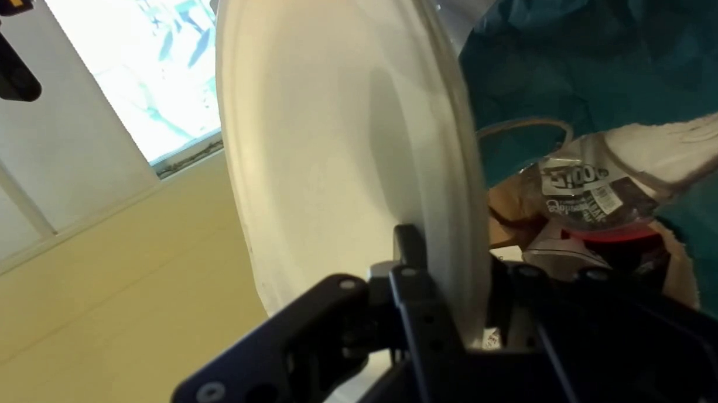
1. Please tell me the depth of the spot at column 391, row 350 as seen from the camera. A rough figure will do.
5 inches.
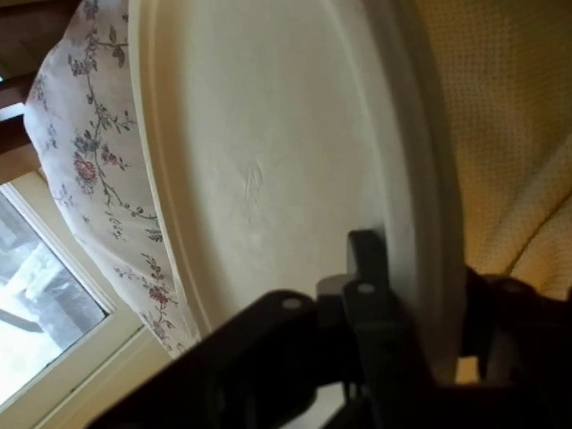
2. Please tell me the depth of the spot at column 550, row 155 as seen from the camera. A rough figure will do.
12 inches.
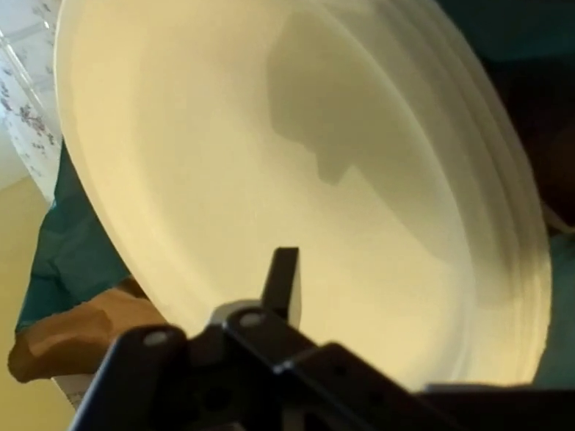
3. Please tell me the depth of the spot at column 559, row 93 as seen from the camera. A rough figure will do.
6 inches.
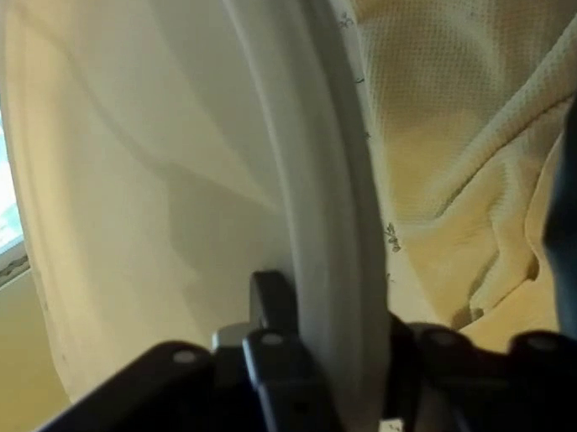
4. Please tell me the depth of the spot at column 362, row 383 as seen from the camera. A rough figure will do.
5 inches.
